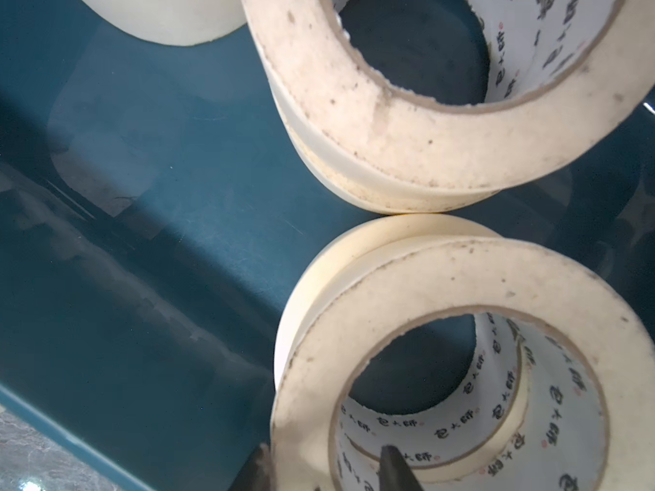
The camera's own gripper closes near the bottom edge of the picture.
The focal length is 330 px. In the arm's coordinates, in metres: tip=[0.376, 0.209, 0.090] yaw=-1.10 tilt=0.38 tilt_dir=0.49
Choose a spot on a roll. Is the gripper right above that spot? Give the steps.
Roll: at (534, 458)
Spot straight below the gripper: (321, 466)
Offset right in the picture ≈ 0.076 m
Offset up in the picture ≈ -0.010 m (as if seen from straight overhead; perspective puts the point's pixel above the landing spot)
Picture right, in the arm's axes = (cos(yaw), sin(yaw)) = (cos(-1.10), sin(-1.10)) = (0.454, -0.891)
Picture up, in the arm's axes = (-sin(yaw), cos(yaw)) = (0.891, 0.454)
Move = offset right × picture right + offset up × picture up = 0.076 × (0.454, -0.891) + (-0.010) × (0.891, 0.454) = (0.026, -0.072) m
New position = tip + move = (0.376, 0.209) + (0.026, -0.072) = (0.402, 0.137) m
Distance to move = √(0.026² + (-0.072)²) = 0.077 m
Lined up (within 0.02 m)? 0.077 ≥ 0.02, so no
